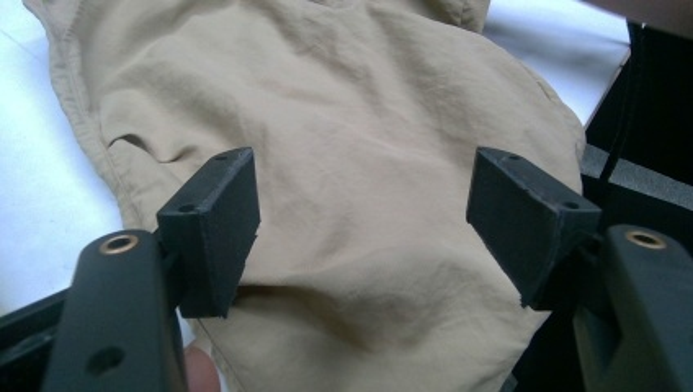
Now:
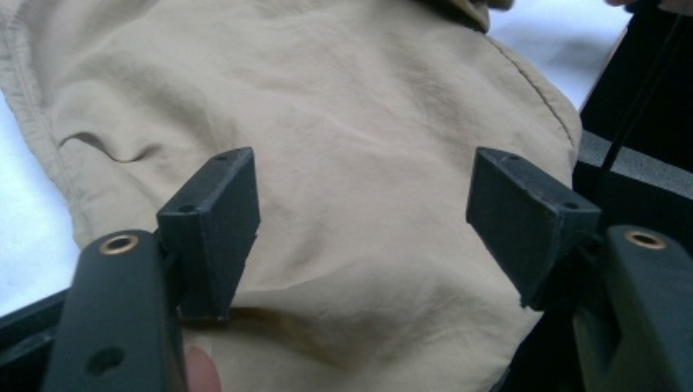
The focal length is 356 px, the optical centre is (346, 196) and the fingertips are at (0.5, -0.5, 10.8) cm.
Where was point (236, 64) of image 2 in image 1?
[263, 76]
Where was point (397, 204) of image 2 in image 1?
[415, 203]
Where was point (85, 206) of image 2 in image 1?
[135, 199]
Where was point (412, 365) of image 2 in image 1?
[432, 348]
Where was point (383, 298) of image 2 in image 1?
[405, 282]
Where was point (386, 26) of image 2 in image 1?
[394, 33]
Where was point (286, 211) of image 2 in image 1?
[315, 205]
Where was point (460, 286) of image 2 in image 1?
[472, 274]
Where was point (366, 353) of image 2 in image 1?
[390, 335]
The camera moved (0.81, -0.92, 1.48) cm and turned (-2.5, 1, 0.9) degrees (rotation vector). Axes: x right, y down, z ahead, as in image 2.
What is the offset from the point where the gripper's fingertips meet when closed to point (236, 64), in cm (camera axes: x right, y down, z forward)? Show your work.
Same point in image 1: (263, 76)
Lens distortion: small
With the camera's turn undone = (263, 76) rotated by (2.5, -1, -0.9) degrees = (253, 59)
Parallax in x = 253 - 236 = 17 px
Pixels from centre = 253 - 346 = -93 px
Depth = (focal length * move right - pixels from centre * move ahead) / parallax = (356 * 0.81 - (-93) * 1.48) / 17 = (288.36 - (-137.64)) / 17 = 426 / 17 = 25.1 cm
Right of the camera ~ -7.9 cm
Down from the camera ~ -9.4 cm
Offset = (right, down, depth) - fingertips = (-7.9, -9.4, 25.1) - (0.5, -0.5, 10.8) = (-8.4, -8.9, 14.3) cm
Between the fingers? no
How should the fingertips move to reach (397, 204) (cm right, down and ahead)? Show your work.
Same point in image 1: (415, 203)
Lens distortion: small
With the camera's turn undone = (415, 203) rotated by (2.5, -1, -0.9) degrees = (409, 186)
Parallax in y = 186 - 204 = -18 px
Pixels from centre = 186 - 196 = -10 px
Depth = (focal length * move down - pixels from centre * move ahead) / parallax = (356 * (-0.92) - (-10) * 1.48) / (-18) = (-327.52 - (-14.8)) / (-18) = -312.72 / (-18) = 17.4 cm
Right of the camera = (x - centre x) * depth / focal length = (397 - 346) * 17.4 / 356 = 2.5 cm
Down from the camera = (y - centre y) * depth / focal length = (204 - 196) * 17.4 / 356 = 0.4 cm
Offset = (right, down, depth) - fingertips = (2.5, 0.4, 17.4) - (0.5, -0.5, 10.8) = (2.0, 0.9, 6.6) cm
Between the fingers? no
